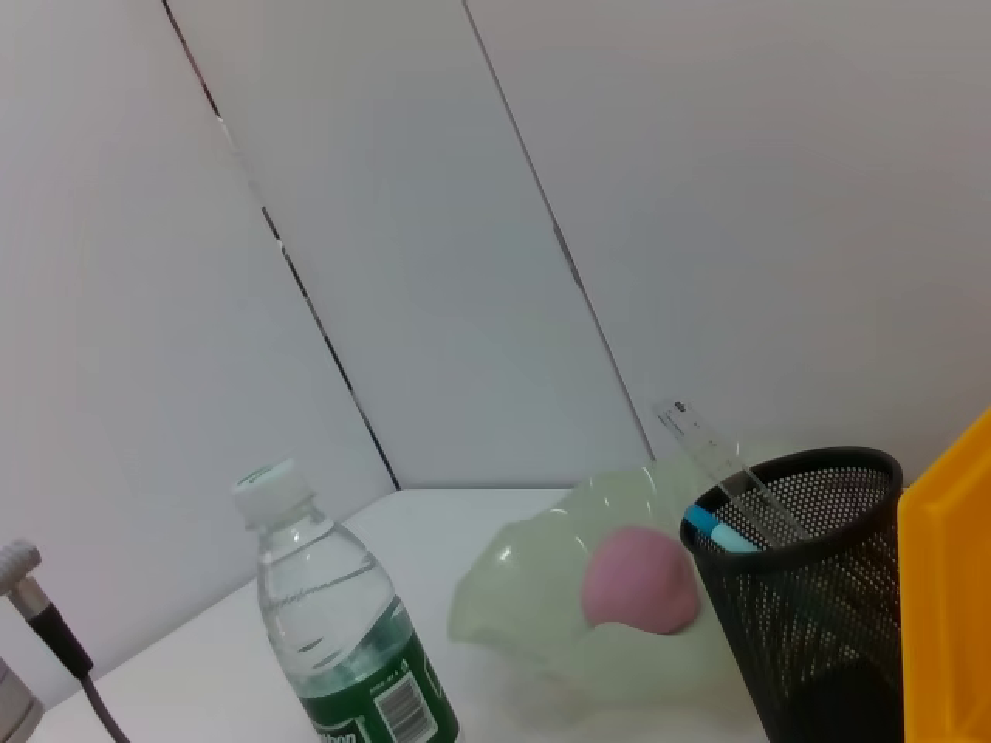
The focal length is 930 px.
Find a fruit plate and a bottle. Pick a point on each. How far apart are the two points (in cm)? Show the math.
Fruit plate: at (511, 595), depth ≈ 54.4 cm
Bottle: at (347, 636), depth ≈ 40.7 cm
Offset in the image plane ≈ 7.3 cm
Depth offset = 54.4 - 40.7 = 13.7 cm
Distance = √(offset in the image plane² + depth offset²) = √(7.3² + 13.7²) = 15.5 cm
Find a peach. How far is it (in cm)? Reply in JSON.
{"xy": [640, 581], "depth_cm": 48.9}
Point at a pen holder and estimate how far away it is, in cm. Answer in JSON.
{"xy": [805, 588], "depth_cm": 32.3}
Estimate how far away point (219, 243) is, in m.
0.94
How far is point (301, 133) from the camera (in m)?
0.85
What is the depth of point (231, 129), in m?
0.94
